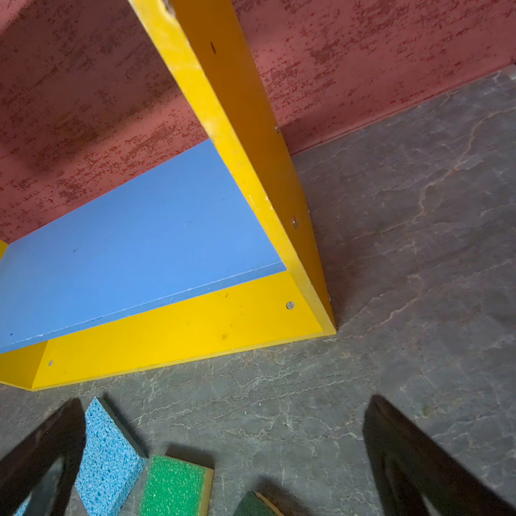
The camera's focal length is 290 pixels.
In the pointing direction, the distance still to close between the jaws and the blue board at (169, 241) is 0.203 m.
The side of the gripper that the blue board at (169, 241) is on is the left.
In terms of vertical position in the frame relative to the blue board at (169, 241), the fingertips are further down.
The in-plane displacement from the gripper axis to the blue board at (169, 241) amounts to 0.047 m to the left and 0.035 m down.
